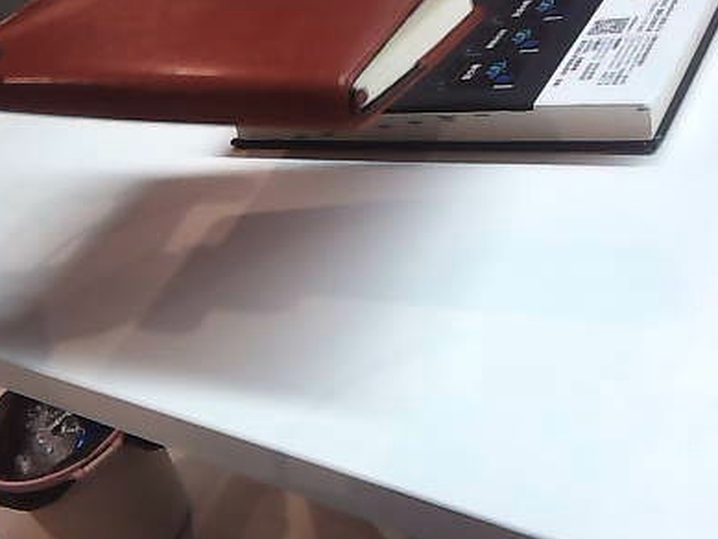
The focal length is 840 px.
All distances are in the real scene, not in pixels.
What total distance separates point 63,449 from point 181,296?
2.672 feet

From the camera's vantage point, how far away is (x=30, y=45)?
1.237 feet

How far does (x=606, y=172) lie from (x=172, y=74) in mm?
189

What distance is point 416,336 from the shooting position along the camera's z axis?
32.1 cm

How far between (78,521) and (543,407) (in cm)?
99.3

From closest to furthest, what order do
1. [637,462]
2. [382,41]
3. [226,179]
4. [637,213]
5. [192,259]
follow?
[637,462], [382,41], [637,213], [192,259], [226,179]

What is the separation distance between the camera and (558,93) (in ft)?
1.280

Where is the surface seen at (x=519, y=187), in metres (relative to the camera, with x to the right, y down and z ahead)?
(0.071, -0.037, 0.382)

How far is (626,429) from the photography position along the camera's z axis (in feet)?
0.865

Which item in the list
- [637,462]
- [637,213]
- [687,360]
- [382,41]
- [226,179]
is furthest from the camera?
[226,179]

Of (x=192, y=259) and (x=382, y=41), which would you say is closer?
(x=382, y=41)

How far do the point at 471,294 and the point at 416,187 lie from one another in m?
0.090

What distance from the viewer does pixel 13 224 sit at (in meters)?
0.509

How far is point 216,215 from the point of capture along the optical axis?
1.450ft

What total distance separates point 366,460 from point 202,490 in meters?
1.109

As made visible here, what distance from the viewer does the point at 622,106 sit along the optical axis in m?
0.368

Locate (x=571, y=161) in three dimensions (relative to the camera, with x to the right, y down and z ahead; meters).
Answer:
(0.095, -0.049, 0.387)

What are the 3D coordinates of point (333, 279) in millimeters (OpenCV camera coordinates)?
(-11, 4, 366)

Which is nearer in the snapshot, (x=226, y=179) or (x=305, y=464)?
(x=305, y=464)

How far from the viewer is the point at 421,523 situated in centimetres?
27.0

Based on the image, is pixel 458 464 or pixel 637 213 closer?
pixel 458 464

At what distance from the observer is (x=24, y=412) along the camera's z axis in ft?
3.906

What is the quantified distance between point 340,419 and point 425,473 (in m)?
0.041
